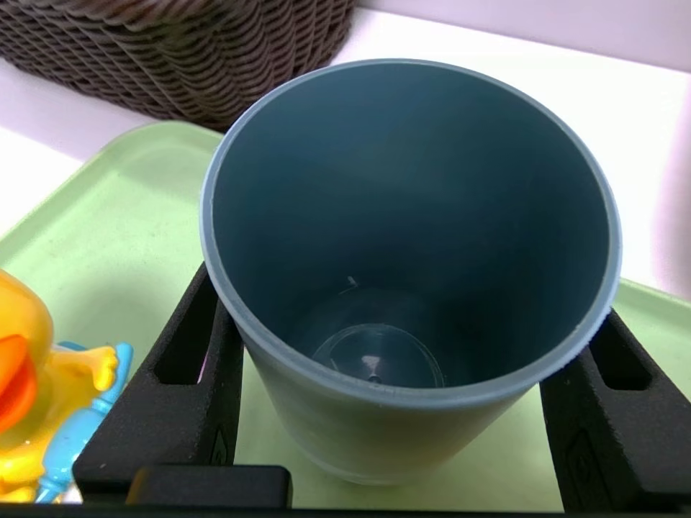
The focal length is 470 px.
Depth comparison between point (x=491, y=196) and point (x=576, y=278): which is farther?
A. point (x=491, y=196)
B. point (x=576, y=278)
A

Estimate how far point (x=85, y=480) lies from point (x=498, y=456) in the physical scene.
A. 0.27 meters
B. 0.57 meters
C. 0.13 meters
C

In this picture, how far from the camera is point (x=475, y=201)?
A. 0.45 meters
B. 0.23 meters
C. 0.12 meters
D. 0.87 meters
C

Work out how far point (x=651, y=93) is from the camera's viewpoint.
A. 0.05 meters
B. 0.08 meters
C. 0.14 meters
D. 0.26 meters
D

